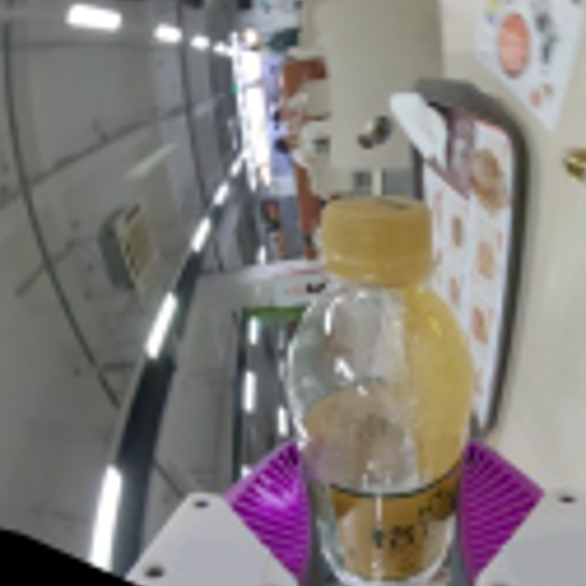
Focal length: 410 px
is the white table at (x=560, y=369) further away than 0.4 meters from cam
no

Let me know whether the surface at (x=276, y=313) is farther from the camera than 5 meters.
yes

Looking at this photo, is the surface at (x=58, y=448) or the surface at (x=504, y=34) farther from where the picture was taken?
the surface at (x=58, y=448)

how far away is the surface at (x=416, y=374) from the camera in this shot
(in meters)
0.086 meters

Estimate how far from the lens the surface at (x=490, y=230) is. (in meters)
0.352 meters

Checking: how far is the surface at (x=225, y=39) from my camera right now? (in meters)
6.570 meters

